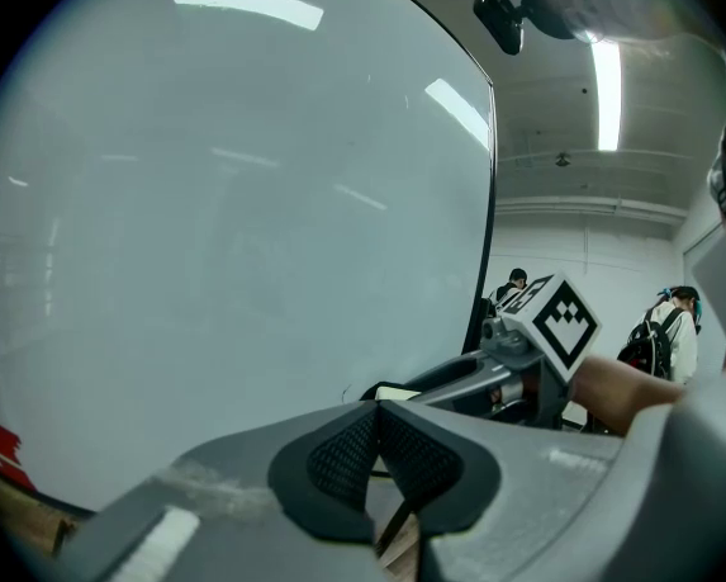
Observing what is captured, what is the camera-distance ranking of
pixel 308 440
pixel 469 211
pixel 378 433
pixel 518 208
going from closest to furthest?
pixel 308 440 → pixel 378 433 → pixel 469 211 → pixel 518 208

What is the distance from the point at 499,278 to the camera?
248.3 centimetres

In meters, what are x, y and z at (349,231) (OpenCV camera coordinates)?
(-0.012, -0.051, 0.161)

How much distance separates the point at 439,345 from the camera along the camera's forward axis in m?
0.251

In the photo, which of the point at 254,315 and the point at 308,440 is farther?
the point at 254,315

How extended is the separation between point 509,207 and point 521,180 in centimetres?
44.5

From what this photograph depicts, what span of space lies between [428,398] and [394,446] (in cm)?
6.8

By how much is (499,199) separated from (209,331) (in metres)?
3.425

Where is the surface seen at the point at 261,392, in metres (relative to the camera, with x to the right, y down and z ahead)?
(-0.082, 0.081, 0.133)

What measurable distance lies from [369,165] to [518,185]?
10.937 ft

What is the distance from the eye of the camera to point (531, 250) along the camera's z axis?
7.109 ft

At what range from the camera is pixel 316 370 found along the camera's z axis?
15.7 cm

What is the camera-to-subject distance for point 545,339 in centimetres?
10.1

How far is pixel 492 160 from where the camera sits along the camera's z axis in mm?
298

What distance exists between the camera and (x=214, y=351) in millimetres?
113

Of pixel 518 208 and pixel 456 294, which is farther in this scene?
pixel 518 208

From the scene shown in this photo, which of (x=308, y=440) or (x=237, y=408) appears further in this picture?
(x=237, y=408)

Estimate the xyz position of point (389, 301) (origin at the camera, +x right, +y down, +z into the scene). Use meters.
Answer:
(0.027, 0.010, 0.193)

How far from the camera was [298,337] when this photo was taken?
14.7 centimetres

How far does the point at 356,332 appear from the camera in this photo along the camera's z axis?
176mm

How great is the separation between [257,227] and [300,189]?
4.4cm

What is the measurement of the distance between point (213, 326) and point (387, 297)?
15.1 cm

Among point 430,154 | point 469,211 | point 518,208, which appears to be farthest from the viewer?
point 518,208
